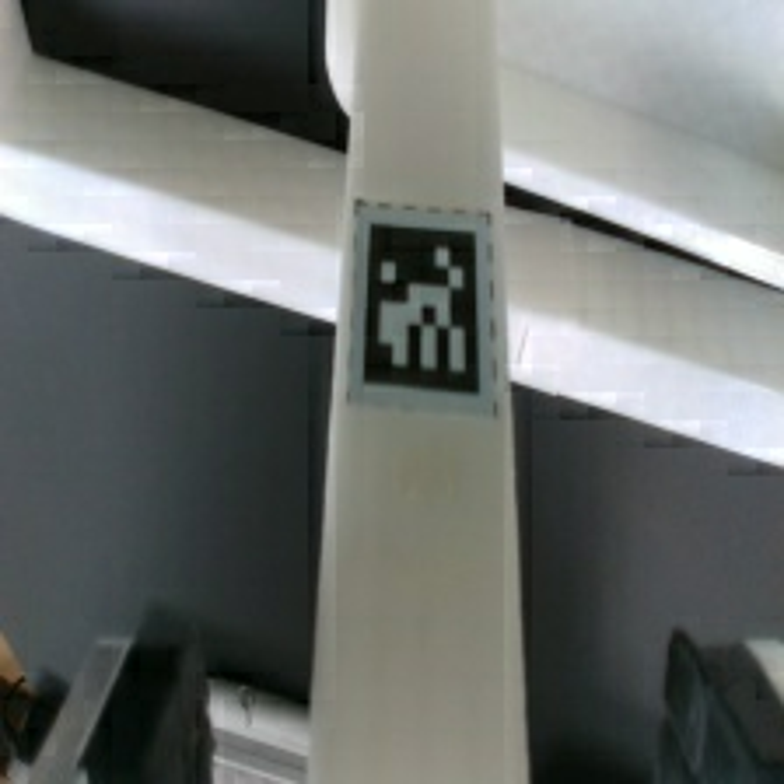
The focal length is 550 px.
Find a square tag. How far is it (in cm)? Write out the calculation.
Position in the image: (421, 337)
Opposite edges: (355, 308), (491, 308)
Apparent size = 491 - 355 = 136 px
Physical size ≈ 2.6 cm
Depth = focal length · physical size / apparent size = 550 · 2.6 / 136 = 10.5 cm
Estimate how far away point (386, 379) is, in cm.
10.0
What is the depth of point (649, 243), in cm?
20.5
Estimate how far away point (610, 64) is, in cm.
17.4
